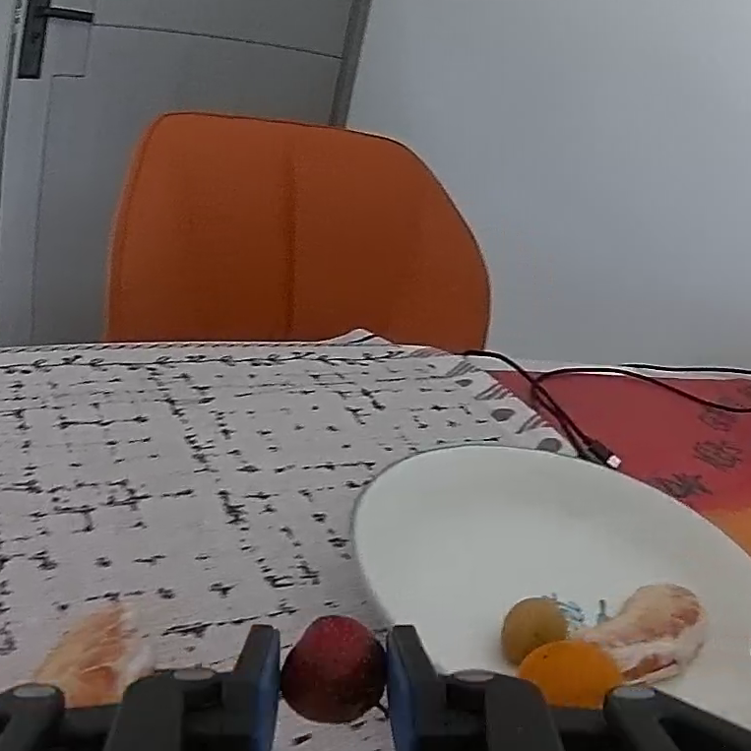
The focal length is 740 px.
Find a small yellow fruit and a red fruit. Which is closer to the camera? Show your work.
Small yellow fruit: pixel (531, 622), depth ≈ 27.1 cm
Red fruit: pixel (335, 671), depth ≈ 13.3 cm
Comparison: 13.3 < 27.1
Closer: red fruit
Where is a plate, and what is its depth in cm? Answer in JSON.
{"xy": [461, 533], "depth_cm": 33.4}
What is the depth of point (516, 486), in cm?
35.9
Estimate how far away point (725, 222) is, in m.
0.84
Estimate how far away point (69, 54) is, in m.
1.31
